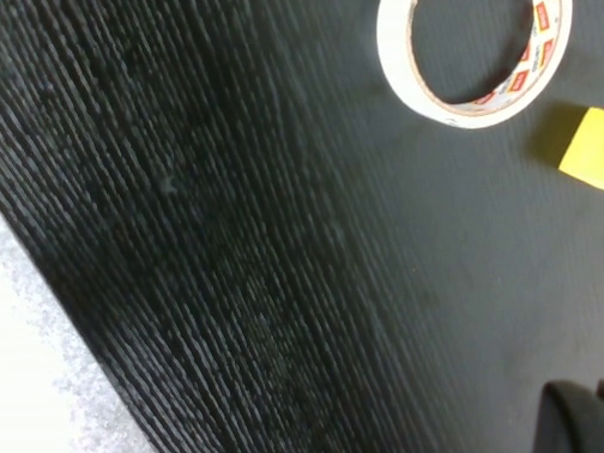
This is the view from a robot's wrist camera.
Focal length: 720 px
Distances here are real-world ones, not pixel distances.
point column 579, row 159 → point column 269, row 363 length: 20.8 centimeters
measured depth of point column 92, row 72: 30.0 centimeters
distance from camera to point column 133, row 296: 34.0 centimeters
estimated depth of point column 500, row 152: 40.4 centimeters
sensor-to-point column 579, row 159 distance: 41.3 centimeters
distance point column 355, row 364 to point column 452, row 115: 14.7 centimeters
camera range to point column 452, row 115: 36.5 centimeters
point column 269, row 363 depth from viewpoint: 38.2 centimeters
